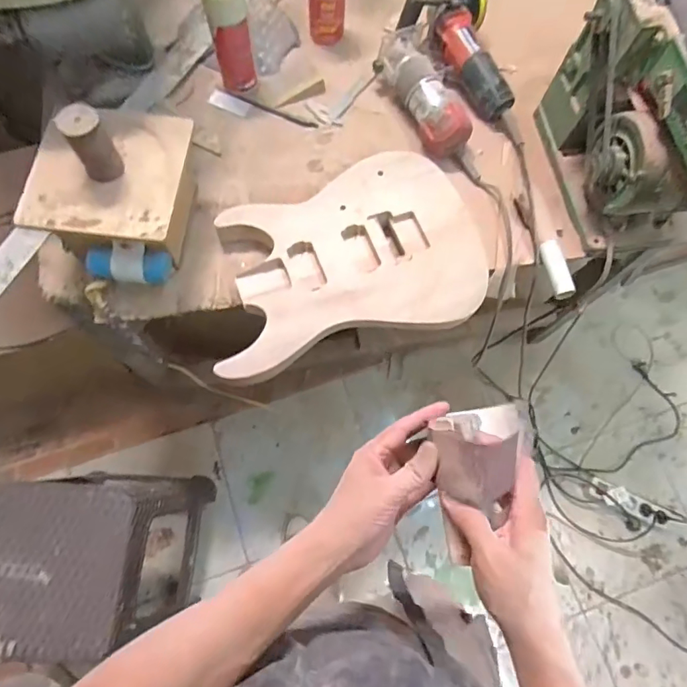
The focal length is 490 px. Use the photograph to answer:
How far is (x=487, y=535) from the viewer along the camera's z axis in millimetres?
382

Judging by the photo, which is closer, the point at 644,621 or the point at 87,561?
the point at 87,561

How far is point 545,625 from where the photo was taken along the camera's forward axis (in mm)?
369

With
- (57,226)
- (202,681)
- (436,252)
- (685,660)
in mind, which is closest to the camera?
(202,681)

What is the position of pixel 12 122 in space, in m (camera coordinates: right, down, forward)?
(-0.895, -0.596, 1.313)

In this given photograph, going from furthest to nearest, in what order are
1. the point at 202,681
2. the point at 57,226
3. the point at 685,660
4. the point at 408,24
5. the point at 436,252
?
1. the point at 685,660
2. the point at 408,24
3. the point at 436,252
4. the point at 57,226
5. the point at 202,681

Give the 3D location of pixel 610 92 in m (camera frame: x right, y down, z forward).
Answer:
(0.361, -0.339, 0.657)

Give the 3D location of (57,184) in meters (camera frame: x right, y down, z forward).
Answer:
(-0.385, -0.215, 0.656)

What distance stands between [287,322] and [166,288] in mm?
209

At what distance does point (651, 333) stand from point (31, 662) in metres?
1.70

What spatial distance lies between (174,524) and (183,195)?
0.89m

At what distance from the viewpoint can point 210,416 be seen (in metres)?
1.34

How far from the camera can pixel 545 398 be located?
1407 mm

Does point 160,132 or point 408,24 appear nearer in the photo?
point 160,132

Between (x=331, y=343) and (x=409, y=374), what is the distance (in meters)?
0.28

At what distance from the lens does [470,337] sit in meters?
1.33

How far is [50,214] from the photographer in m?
0.62

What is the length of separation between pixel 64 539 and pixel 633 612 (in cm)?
132.7

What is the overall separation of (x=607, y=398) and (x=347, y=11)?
1202 mm

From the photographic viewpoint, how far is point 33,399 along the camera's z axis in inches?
48.92

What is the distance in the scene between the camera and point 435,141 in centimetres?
79.7

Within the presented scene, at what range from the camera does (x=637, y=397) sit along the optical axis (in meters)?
1.43

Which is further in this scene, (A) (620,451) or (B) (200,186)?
(A) (620,451)
